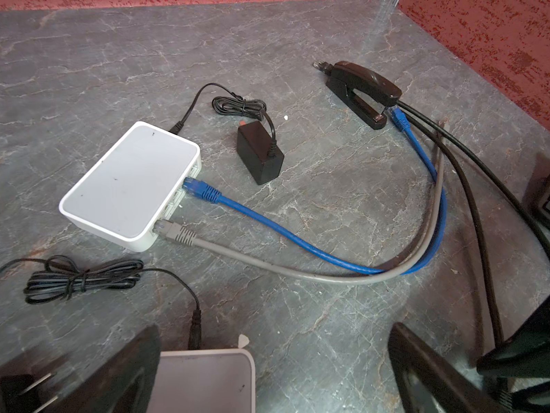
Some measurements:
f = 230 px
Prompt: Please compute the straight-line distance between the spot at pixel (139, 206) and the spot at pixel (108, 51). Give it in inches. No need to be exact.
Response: About 10 inches.

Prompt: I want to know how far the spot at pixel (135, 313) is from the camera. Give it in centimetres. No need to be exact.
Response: About 17 centimetres.

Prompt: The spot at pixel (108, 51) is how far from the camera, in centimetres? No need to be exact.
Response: About 30 centimetres.

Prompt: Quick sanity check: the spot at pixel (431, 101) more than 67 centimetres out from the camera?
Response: No.

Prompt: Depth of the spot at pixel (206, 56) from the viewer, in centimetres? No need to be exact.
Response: About 33 centimetres.

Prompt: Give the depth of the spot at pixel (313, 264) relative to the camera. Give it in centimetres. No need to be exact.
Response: About 21 centimetres.

